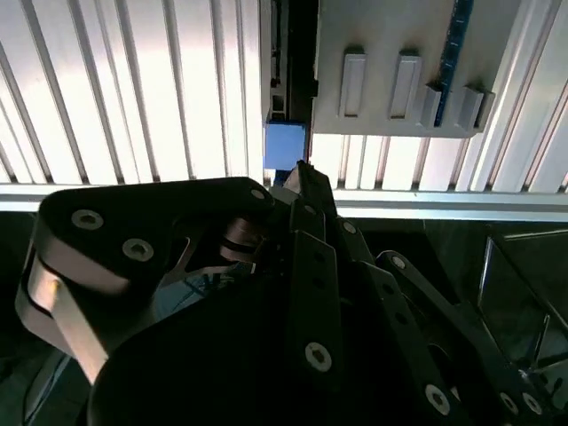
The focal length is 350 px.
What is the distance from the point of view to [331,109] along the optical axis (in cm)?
32.4

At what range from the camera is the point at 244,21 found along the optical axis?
29.6cm

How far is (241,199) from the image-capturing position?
0.349ft

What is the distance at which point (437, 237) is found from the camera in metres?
1.420

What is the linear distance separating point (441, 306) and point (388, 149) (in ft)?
0.893

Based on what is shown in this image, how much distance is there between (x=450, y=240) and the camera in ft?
4.677

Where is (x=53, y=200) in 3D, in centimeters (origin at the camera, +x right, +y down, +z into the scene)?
(-4.9, -0.2, 7.4)

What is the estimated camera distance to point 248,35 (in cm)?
30.1

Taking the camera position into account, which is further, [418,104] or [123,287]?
[418,104]

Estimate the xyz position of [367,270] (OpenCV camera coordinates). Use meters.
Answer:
(0.024, 0.017, 0.099)

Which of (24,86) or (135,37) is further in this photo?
(24,86)

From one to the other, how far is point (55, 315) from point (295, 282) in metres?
0.054

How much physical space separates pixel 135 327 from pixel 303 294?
1.40 inches

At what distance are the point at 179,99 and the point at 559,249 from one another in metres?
1.404

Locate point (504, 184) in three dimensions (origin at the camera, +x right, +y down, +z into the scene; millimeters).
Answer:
(236, -29, 370)

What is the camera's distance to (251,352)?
6.8cm

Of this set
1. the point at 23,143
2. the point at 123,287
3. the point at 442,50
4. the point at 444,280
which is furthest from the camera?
the point at 444,280

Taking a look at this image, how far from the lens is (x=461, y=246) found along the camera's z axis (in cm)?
143.9

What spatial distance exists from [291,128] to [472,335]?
0.408ft

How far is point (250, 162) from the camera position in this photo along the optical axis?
0.367 meters

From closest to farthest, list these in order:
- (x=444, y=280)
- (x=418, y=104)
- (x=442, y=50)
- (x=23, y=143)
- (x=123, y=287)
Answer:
(x=123, y=287)
(x=442, y=50)
(x=418, y=104)
(x=23, y=143)
(x=444, y=280)

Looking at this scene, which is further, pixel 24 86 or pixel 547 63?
pixel 24 86
